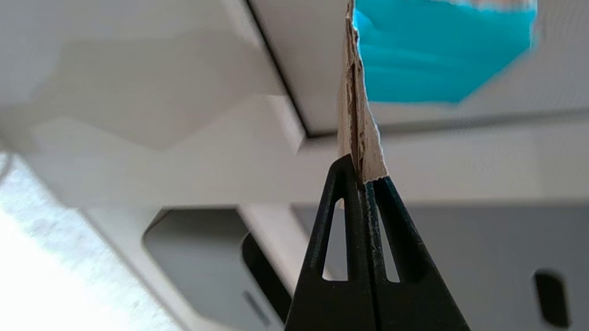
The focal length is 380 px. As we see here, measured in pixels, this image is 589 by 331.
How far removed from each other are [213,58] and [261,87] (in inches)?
1.51

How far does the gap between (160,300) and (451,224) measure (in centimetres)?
62.5

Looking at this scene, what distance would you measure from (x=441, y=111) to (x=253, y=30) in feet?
0.39

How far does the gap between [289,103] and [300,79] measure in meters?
0.02

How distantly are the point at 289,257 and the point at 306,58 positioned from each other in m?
0.26

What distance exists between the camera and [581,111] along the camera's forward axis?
0.16 metres

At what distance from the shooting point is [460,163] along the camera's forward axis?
0.20m

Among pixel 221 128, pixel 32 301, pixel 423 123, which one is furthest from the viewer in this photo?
pixel 32 301

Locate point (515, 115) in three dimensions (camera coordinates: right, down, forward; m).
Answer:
(0.108, -0.025, 0.178)

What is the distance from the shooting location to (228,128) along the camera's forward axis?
0.945 feet

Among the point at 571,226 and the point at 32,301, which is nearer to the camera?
the point at 571,226

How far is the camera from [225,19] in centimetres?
23.7

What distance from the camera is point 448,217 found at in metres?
0.30

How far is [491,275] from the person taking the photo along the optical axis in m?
0.31

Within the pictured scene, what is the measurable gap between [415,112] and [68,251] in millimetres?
684

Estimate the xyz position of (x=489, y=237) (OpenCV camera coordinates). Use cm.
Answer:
(15.6, 5.8, 28.7)

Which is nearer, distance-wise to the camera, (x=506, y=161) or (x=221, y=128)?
(x=506, y=161)

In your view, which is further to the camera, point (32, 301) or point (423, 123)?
point (32, 301)

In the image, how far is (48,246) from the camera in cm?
65.8

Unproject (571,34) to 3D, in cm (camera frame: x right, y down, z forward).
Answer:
(11.4, -5.4, 14.9)

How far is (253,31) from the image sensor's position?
231mm

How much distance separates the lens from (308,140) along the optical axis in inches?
10.07

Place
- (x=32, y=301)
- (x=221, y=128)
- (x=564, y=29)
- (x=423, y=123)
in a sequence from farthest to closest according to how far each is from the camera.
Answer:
(x=32, y=301) > (x=221, y=128) > (x=423, y=123) > (x=564, y=29)
